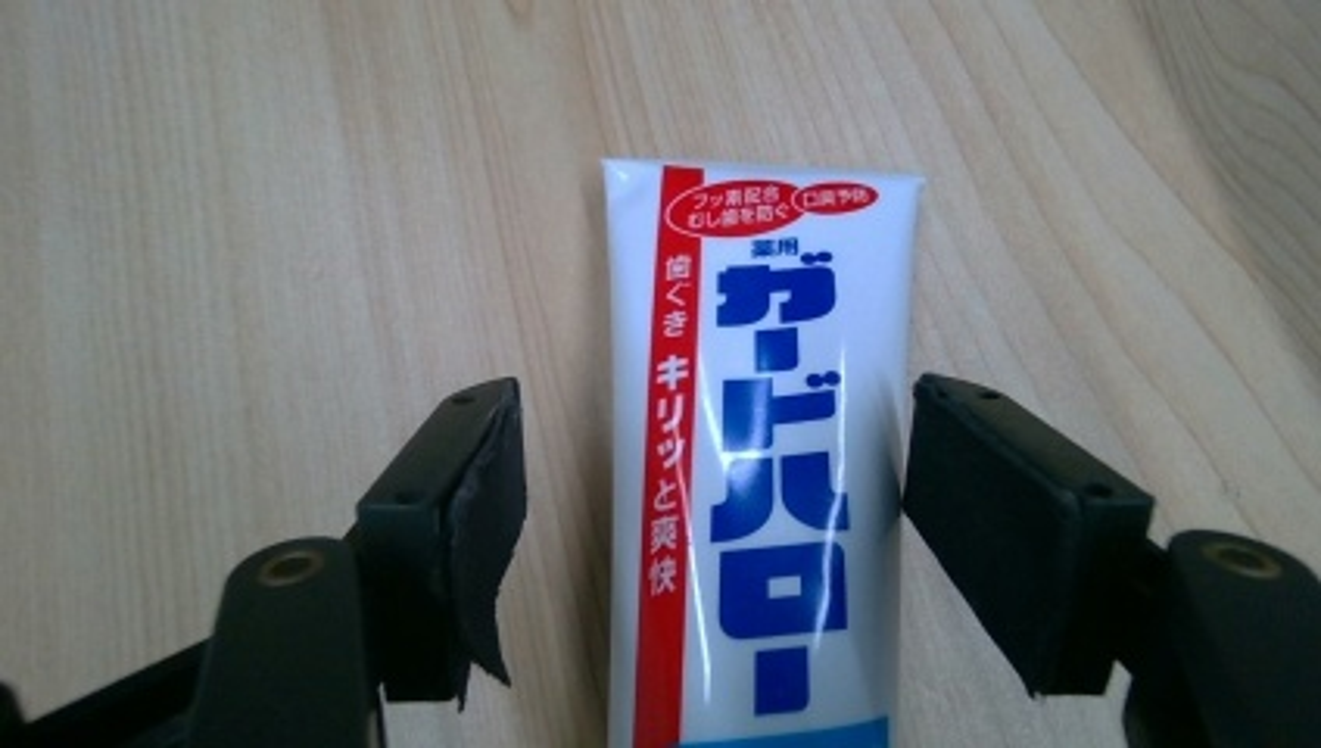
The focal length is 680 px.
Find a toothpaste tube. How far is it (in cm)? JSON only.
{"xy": [758, 254], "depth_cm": 11.6}
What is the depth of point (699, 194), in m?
0.122
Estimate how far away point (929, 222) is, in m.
0.139
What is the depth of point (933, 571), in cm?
12.3
